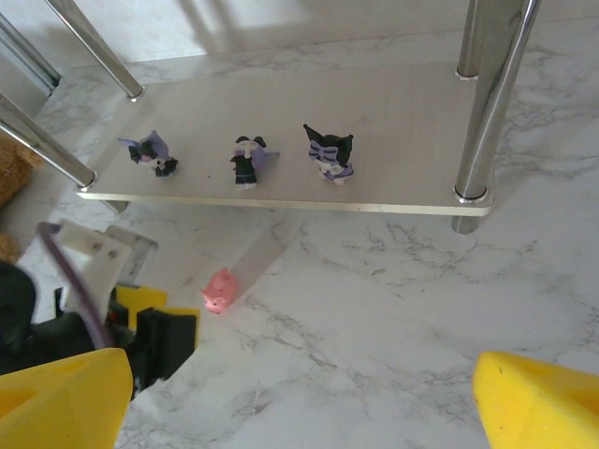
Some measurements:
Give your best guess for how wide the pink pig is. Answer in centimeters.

4.2

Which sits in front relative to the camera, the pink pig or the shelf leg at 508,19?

shelf leg

